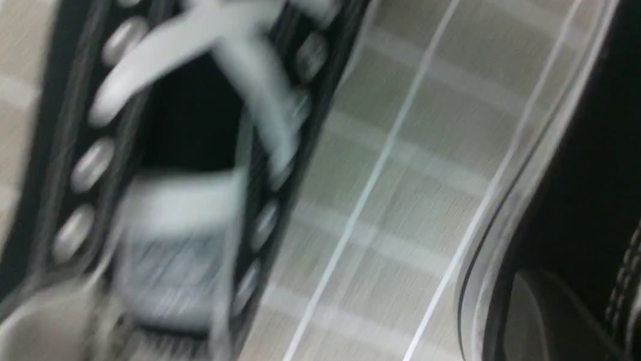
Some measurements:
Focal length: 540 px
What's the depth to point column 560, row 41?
I'd say 23.5 cm.
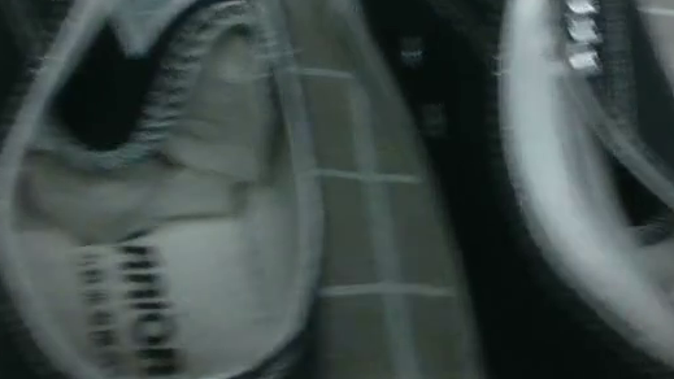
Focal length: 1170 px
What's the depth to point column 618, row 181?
I'd say 27.2 cm.
